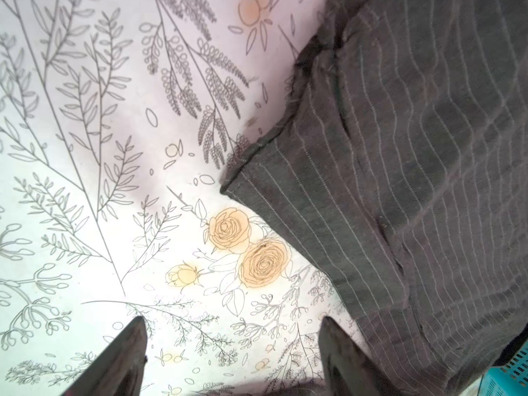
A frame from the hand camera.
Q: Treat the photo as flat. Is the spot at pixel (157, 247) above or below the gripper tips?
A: Above.
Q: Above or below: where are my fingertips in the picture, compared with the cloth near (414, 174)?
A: Below.
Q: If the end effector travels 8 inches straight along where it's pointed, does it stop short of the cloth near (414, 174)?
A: No.
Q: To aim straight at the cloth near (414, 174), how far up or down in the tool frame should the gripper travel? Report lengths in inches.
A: Up by 0.8 inches.
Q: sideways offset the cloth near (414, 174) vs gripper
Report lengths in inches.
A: Right by 5.3 inches.
